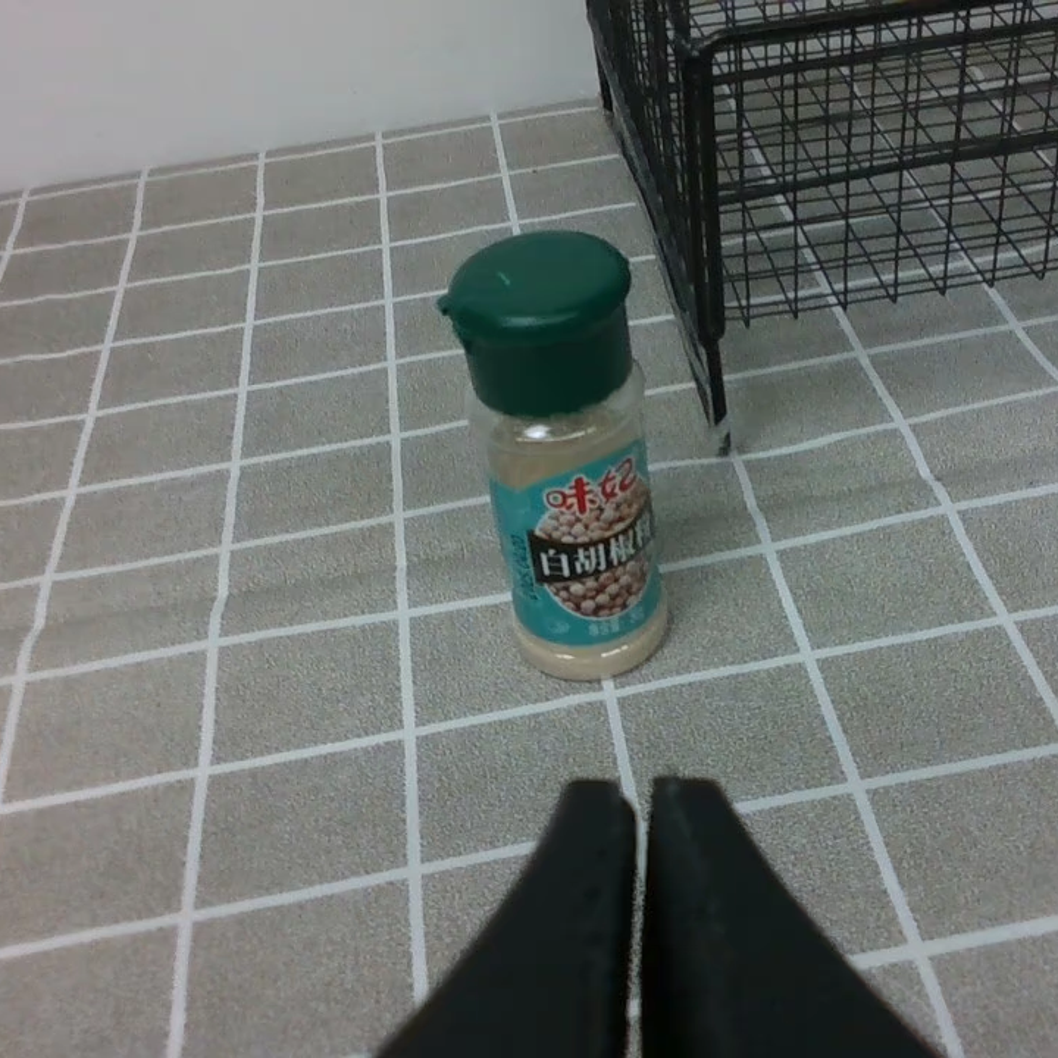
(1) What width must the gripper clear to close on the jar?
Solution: For the jar, the width is 3.4 cm.
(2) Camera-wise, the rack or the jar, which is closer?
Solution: In the comparison between the rack and the jar, the closer to the camera is the jar.
